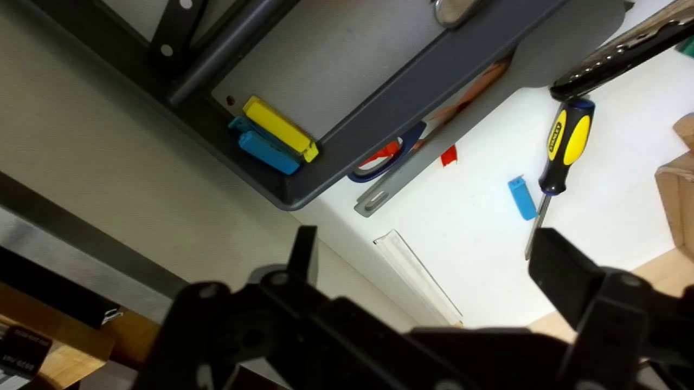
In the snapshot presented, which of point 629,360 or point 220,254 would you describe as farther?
point 220,254

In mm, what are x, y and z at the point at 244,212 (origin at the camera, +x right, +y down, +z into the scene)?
(-78, 12, 297)

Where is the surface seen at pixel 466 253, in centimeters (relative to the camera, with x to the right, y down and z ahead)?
(13.0, 6.4, 44.3)

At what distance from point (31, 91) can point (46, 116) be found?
0.046 feet

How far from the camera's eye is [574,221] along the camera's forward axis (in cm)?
44.0

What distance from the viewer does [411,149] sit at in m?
0.34

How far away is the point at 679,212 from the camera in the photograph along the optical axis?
1.434ft

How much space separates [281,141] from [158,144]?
8.6 cm

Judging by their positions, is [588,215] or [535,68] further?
[588,215]

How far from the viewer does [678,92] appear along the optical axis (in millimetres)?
360

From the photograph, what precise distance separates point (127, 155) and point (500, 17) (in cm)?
25.2

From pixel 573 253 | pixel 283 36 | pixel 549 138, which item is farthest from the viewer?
pixel 549 138

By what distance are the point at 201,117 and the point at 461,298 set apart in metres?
0.37

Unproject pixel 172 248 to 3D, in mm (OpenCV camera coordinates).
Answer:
(-96, 28, 216)

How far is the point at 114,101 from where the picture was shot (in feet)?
0.78

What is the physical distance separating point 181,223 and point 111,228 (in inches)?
1.77

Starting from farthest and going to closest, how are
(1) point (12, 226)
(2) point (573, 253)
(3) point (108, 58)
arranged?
1. (3) point (108, 58)
2. (1) point (12, 226)
3. (2) point (573, 253)

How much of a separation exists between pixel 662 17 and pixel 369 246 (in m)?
0.31

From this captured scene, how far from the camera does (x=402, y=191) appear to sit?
378mm

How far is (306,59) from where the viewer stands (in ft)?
0.92

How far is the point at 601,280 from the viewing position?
0.12 m

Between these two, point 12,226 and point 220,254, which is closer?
point 12,226

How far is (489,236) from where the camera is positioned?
1.420 ft
